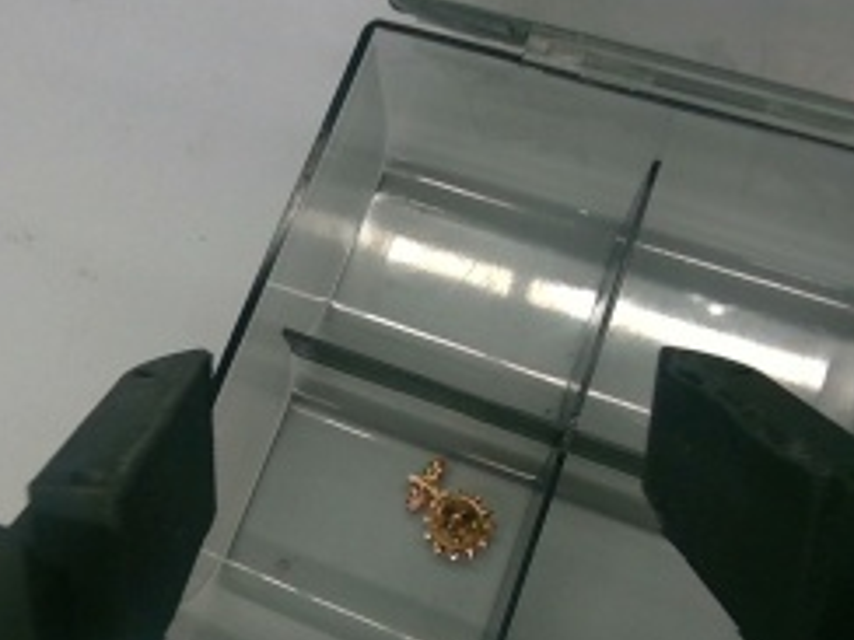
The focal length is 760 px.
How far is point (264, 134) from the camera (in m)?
0.192
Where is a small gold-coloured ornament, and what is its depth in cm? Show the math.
Pixel: (460, 522)
Edge pixels: (418, 476), (481, 551)
Apparent size = √((481 − 418)² + (551 − 476)²) = 98 px
True size ≈ 2.0 cm
Distance from the camera = focal length × true size ÷ apparent size = 760 × 2.0 ÷ 98 = 15.5 cm
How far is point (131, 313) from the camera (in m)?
0.184
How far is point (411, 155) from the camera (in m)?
0.179
